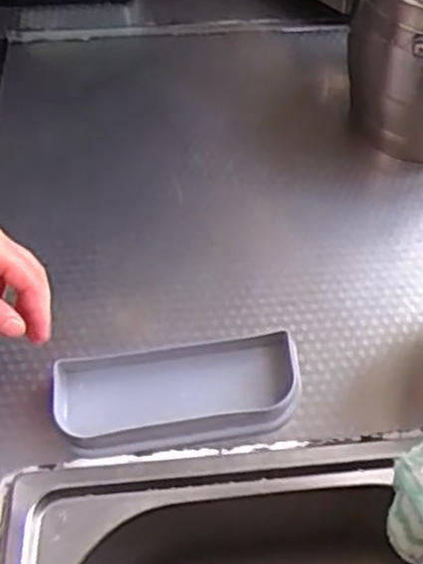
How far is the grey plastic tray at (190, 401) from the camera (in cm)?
57.1
